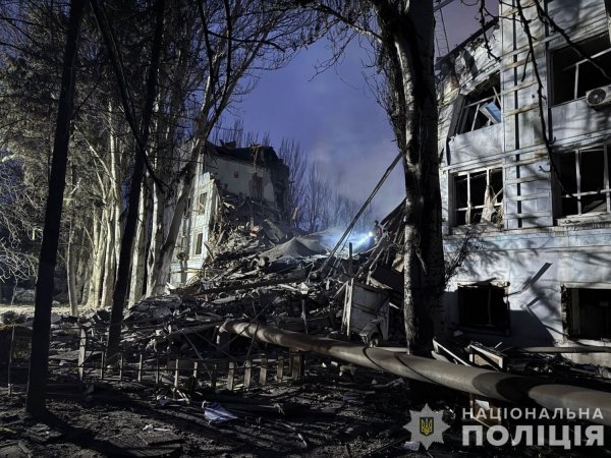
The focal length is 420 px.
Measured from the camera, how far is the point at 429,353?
18.7 feet

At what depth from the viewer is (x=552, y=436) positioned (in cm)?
488

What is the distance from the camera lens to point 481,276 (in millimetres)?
13188

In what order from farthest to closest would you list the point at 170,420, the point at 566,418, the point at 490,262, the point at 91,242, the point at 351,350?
1. the point at 91,242
2. the point at 490,262
3. the point at 351,350
4. the point at 170,420
5. the point at 566,418

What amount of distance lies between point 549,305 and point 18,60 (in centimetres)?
1463

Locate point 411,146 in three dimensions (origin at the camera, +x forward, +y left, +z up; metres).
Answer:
(6.00, -1.52, 1.19)

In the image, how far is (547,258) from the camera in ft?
38.2

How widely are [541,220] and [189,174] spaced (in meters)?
11.2

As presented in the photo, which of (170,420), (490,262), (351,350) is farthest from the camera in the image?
(490,262)

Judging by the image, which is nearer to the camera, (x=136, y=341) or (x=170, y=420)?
(x=170, y=420)

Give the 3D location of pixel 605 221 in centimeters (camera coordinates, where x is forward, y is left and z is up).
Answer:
(1048, -748, 19)

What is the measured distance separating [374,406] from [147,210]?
12.3 metres

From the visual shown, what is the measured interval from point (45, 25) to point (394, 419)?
262 inches

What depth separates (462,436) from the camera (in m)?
5.07

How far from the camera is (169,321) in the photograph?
11875 mm

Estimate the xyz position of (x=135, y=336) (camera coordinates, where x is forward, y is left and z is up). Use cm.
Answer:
(1166, 470, -298)

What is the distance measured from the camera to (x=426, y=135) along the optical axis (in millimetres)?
5961

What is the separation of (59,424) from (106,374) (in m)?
3.02

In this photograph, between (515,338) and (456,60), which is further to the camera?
(456,60)

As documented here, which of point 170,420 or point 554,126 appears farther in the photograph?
point 554,126

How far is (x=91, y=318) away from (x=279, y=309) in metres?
7.69

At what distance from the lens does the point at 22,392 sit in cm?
670

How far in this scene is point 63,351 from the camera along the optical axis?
10.9 m
